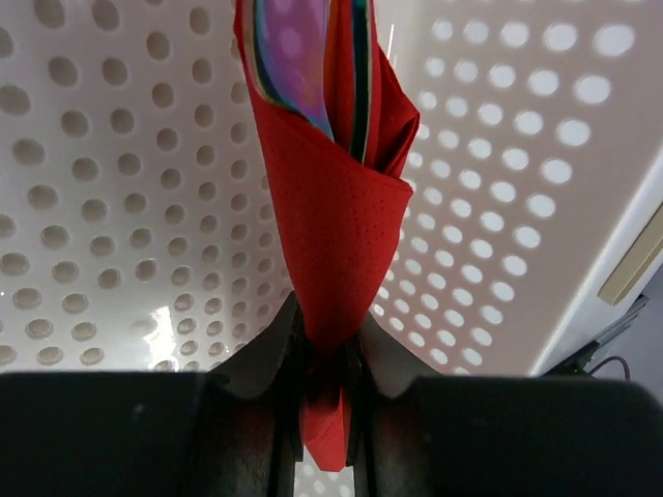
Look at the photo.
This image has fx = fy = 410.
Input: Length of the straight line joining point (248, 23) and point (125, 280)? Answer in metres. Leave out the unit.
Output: 0.104
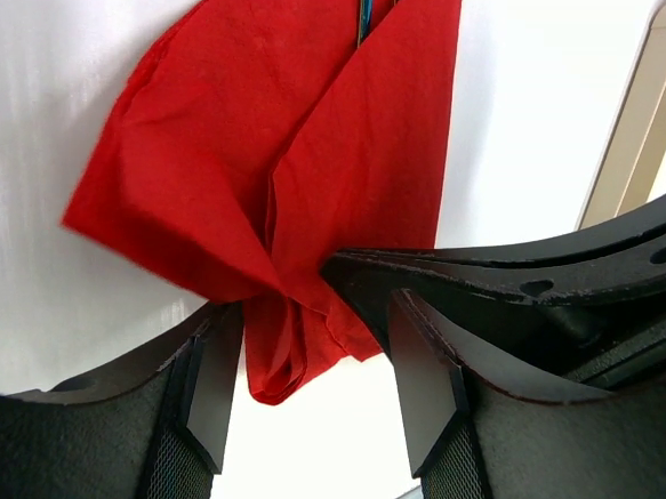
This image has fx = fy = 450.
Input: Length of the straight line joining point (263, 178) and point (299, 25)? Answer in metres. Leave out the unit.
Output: 0.052
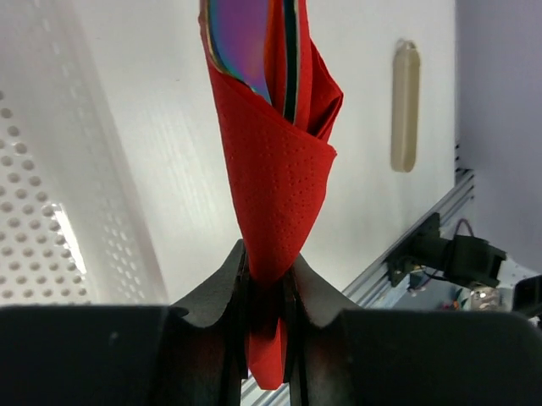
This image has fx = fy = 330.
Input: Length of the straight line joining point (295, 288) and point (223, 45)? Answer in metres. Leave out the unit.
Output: 0.061
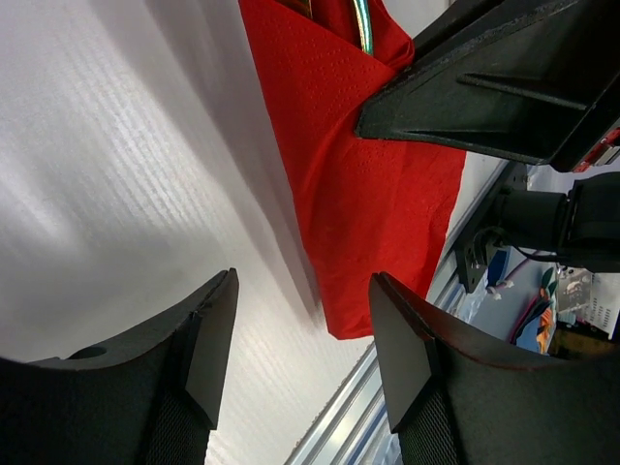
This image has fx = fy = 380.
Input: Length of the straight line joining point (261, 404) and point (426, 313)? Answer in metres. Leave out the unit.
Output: 0.136
